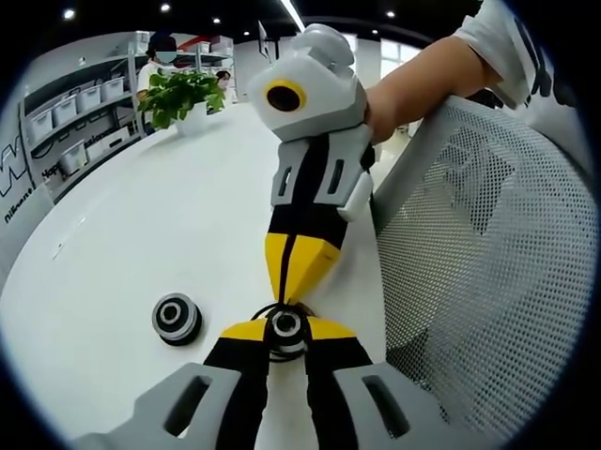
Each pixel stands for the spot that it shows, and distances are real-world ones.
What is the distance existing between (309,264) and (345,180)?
0.056 meters

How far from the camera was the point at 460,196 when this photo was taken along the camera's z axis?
0.142 metres

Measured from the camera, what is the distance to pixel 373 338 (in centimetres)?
12.8

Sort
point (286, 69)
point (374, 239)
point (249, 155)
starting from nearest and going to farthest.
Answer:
point (286, 69) < point (374, 239) < point (249, 155)

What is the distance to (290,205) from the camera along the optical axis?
0.458ft

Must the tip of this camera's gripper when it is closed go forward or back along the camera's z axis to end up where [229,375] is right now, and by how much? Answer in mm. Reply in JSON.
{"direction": "back", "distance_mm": 64}

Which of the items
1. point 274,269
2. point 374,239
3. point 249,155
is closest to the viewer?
point 274,269

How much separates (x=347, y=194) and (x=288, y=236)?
4.7 cm

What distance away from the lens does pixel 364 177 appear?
11.6 centimetres

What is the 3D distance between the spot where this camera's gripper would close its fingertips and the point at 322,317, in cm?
3.4

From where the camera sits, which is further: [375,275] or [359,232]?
[359,232]

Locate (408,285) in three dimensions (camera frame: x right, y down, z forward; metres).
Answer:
(0.113, 0.057, 0.173)

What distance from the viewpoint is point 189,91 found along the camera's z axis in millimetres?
502

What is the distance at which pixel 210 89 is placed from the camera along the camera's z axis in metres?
0.555

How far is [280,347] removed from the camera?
0.369ft

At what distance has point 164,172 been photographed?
14.69 inches

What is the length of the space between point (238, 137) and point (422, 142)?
0.493 metres

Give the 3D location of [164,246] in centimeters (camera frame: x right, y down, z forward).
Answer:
(-15.8, 2.1, 20.0)

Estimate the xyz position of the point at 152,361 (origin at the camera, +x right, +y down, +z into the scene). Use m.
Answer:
(-0.118, 0.108, 0.102)

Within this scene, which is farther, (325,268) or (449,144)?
(449,144)

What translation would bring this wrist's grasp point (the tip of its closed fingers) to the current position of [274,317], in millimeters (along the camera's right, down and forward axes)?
(-19, 1, 9)

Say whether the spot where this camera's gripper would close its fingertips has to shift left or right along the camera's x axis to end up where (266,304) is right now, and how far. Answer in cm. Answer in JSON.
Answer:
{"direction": "left", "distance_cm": 2.9}

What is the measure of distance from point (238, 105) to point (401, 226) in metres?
1.677

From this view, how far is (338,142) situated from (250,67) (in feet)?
16.808

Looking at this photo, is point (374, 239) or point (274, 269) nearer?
point (274, 269)

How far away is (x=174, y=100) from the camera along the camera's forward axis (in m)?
0.503

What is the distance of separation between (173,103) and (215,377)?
0.800 meters
